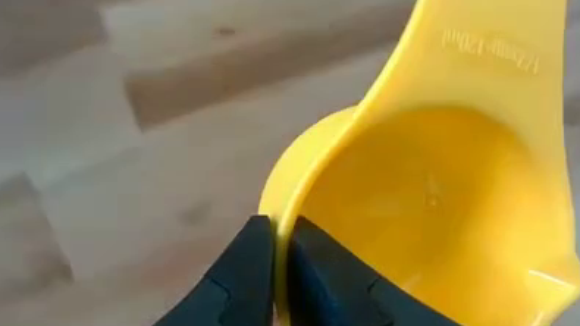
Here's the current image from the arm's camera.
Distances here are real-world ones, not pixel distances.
Please give distance of the spot at column 58, row 313 from the spot at column 77, row 85. A rough figure will do. Answer in a sentence.
The direct distance between the spot at column 58, row 313 and the spot at column 77, row 85 works out to 85 mm.
Of the spot at column 545, row 9 and the spot at column 44, row 222, which one is farther from the camera? Answer in a sentence.
Of the two, the spot at column 44, row 222 and the spot at column 545, row 9, the farther is the spot at column 44, row 222.
Need depth of the spot at column 77, row 85 from the camera. A rough figure will do. Answer in a sentence.
The estimated depth of the spot at column 77, row 85 from the camera is 151 mm.
What's the depth to the spot at column 58, row 313? A rough figure will do. Answer in a sentence.
Looking through the camera, the spot at column 58, row 313 is about 168 mm away.
Okay, how far behind the spot at column 319, row 151 does the spot at column 307, row 87 sit? A rough figure will do. Answer in a sentence.
How much farther the spot at column 307, row 87 is than the spot at column 319, row 151 from the camera: 92 mm.
how far away is the spot at column 319, row 151 from the spot at column 403, row 154
A rough figure will do. Answer in a sentence.
The distance from the spot at column 403, row 154 to the spot at column 319, row 151 is 32 mm.
